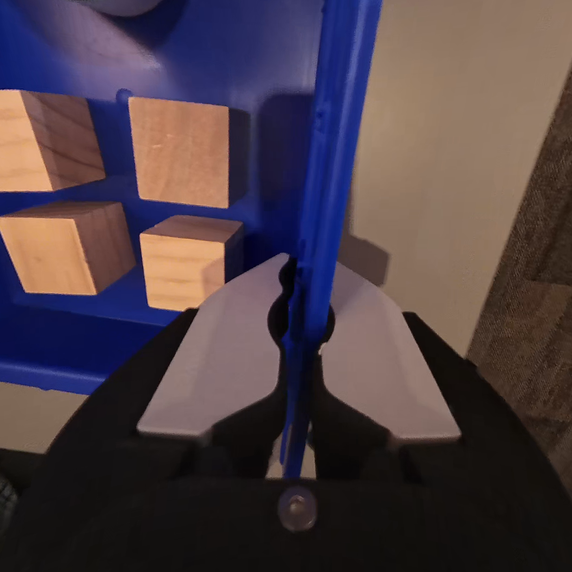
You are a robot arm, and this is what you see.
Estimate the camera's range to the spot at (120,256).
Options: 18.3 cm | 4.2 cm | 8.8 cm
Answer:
18.3 cm
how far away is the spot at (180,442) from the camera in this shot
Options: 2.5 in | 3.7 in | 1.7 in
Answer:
2.5 in
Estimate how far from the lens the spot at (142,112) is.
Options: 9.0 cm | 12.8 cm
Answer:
12.8 cm
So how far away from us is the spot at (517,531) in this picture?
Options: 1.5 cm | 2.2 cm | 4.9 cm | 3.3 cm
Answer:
4.9 cm
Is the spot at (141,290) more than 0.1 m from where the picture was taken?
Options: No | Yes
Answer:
Yes
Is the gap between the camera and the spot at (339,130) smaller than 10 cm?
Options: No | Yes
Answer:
Yes
